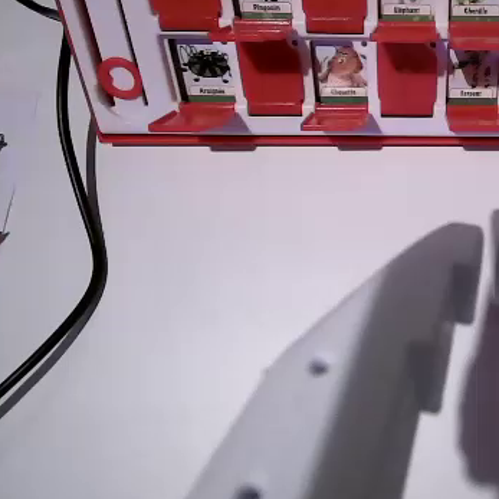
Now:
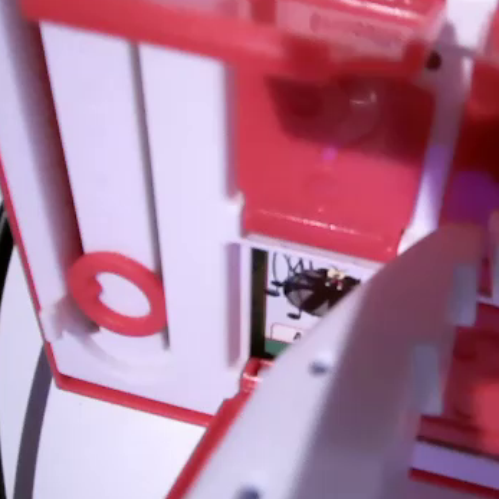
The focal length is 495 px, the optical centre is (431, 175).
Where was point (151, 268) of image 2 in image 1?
[131, 60]
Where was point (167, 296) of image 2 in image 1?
[141, 74]
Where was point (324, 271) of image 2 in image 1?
[201, 52]
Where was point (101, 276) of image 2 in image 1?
[111, 71]
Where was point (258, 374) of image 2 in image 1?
[187, 107]
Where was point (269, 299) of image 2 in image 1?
[184, 73]
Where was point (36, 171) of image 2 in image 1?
[79, 22]
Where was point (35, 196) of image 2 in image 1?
[80, 33]
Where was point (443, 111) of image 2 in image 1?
out of view
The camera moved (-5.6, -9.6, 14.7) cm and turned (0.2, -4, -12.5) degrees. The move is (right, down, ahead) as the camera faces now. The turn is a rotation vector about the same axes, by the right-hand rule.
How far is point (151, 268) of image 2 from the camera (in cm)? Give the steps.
Same point in image 1: (131, 60)
Lens distortion: small
With the camera's turn undone = (131, 60) rotated by (-0.2, 4, 12.5) degrees = (206, 10)
Disparity in y = 10 - 268 = -258 px
Pixels from centre = 10 - 175 = -165 px
Depth = (focal length × move down - pixels from centre × move ahead) / disparity = (495 × (-9.6) - (-165) × 14.7) / (-258) = (-4752 - (-2425.5)) / (-258) = -2326.5 / (-258) = 9.0 cm
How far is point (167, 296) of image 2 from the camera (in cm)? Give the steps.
Same point in image 1: (141, 74)
Lens distortion: small
With the camera's turn undone = (141, 74) rotated by (-0.2, 4, 12.5) degrees = (213, 25)
Disparity in y = 25 - 296 = -271 px
Pixels from centre = 25 - 175 = -150 px
Depth = (focal length × move down - pixels from centre × move ahead) / disparity = (495 × (-9.6) - (-150) × 14.7) / (-271) = (-4752 - (-2205)) / (-271) = -2547 / (-271) = 9.4 cm
